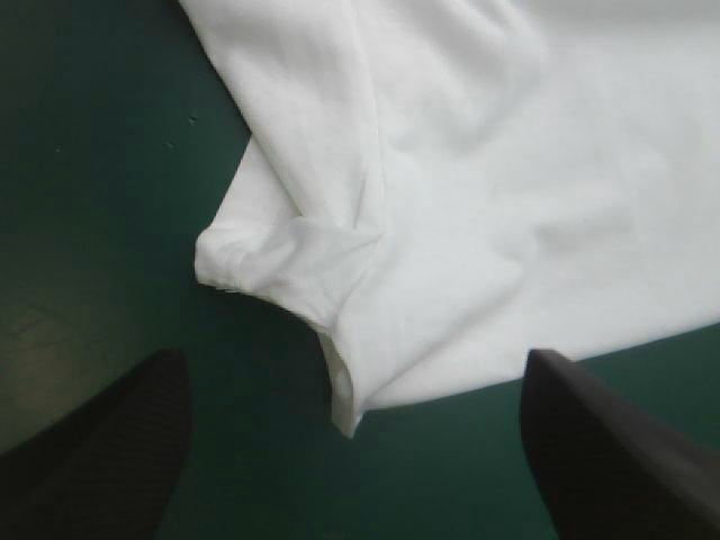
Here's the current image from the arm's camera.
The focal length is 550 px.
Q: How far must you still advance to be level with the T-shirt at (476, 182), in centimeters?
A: roughly 13.9 cm
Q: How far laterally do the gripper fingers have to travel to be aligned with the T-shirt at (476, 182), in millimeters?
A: right: 53 mm
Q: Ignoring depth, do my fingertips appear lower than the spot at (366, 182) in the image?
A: yes
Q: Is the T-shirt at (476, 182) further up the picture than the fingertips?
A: yes
